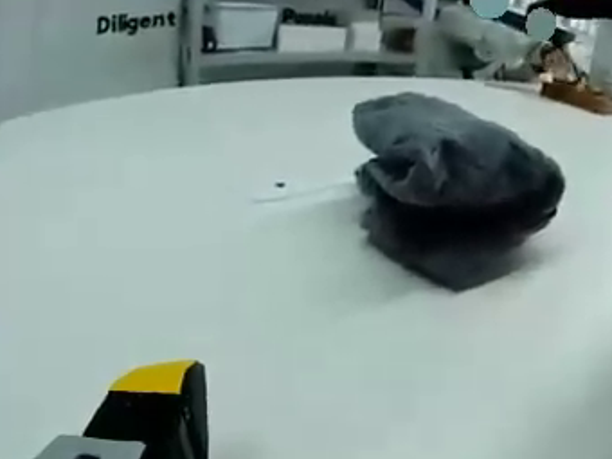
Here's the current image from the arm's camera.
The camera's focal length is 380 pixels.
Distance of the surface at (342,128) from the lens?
I'd say 543 mm.
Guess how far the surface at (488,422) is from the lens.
It's 147 mm away.
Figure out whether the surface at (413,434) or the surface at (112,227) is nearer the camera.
The surface at (413,434), I think.
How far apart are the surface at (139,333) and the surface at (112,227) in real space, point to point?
Straight line: 131 mm.
